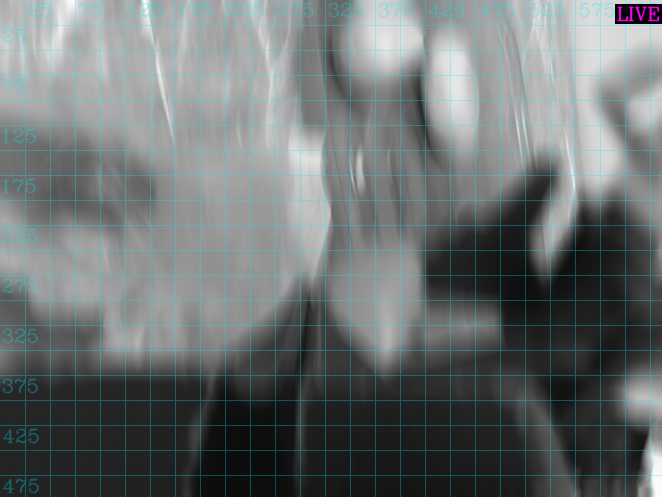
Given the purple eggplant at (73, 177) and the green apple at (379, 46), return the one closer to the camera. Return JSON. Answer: {"answer": "purple eggplant"}
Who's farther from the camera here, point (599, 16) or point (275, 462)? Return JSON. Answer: {"answer": "point (599, 16)"}
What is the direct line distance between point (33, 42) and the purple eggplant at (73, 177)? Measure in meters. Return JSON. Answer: {"answer_m": 0.088}
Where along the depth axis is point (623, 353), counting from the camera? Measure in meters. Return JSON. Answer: {"answer_m": 0.135}
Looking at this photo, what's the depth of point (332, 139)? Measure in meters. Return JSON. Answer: {"answer_m": 0.382}
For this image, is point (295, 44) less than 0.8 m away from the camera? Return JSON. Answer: {"answer": true}
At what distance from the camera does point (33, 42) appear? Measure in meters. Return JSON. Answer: {"answer_m": 0.263}
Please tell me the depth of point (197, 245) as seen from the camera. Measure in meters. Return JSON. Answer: {"answer_m": 0.321}
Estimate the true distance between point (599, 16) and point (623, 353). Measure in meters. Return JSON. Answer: {"answer_m": 0.680}
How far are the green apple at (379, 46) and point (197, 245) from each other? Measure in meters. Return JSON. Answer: {"answer_m": 0.217}
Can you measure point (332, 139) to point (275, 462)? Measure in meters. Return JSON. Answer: {"answer_m": 0.349}
